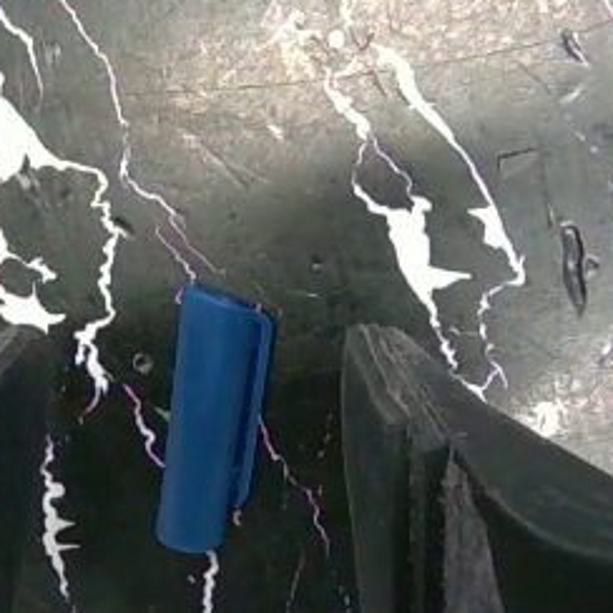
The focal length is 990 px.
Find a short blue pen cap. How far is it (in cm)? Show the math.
Pixel: (214, 415)
Edge pixels: (203, 553), (229, 295)
Span in pixels = √((229 − 203)² + (553 − 295)²) = 259 px
True span ≈ 4.1 cm
Distance from the camera = focal length × true span ÷ span in pixels = 990 × 4.1 ÷ 259 = 15.7 cm
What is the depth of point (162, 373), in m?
0.164
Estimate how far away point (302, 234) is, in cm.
16.0
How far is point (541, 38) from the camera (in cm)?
15.4
